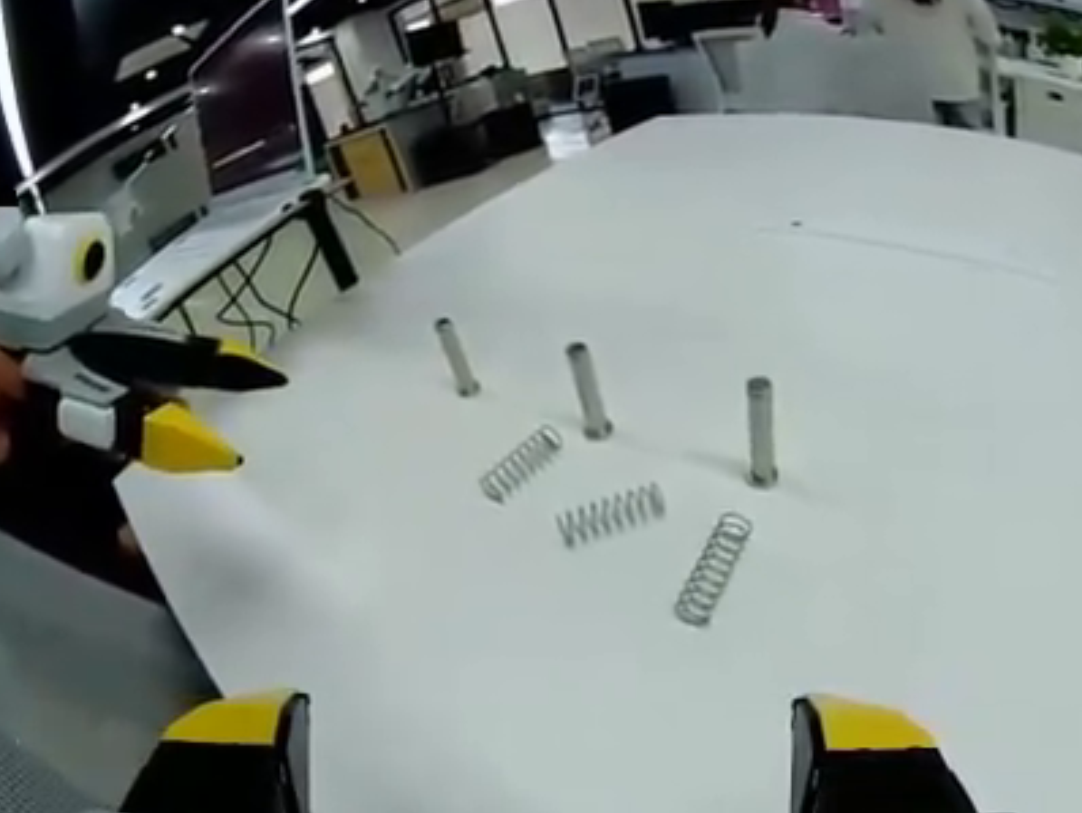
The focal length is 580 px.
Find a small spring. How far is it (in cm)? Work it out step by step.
Location: (615, 512)
Endpoints: (560, 531), (661, 500)
Size in the image = sqrt((661 - 560)^2 + (531 - 500)^2) = 106 px
Physical size: about 5.3 cm
Distance = focal length * physical size / size in the image = 580 * 5.3 / 106 = 29.0 cm
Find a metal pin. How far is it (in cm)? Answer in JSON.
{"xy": [599, 428], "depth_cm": 32.8}
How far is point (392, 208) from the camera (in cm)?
439.4
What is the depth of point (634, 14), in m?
4.464
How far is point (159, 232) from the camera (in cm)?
455.0
